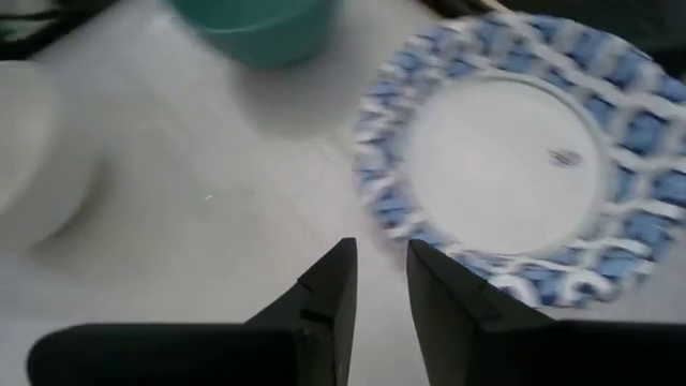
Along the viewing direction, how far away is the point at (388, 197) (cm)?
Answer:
Roughly 21 centimetres from the viewpoint.
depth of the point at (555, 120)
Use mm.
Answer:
Roughly 258 millimetres.
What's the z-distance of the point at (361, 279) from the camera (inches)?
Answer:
It's 10 inches away.
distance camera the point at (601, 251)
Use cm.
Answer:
20 centimetres from the camera.
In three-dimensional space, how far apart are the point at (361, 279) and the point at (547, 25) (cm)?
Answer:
21 centimetres or so.
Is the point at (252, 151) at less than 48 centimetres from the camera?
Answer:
Yep
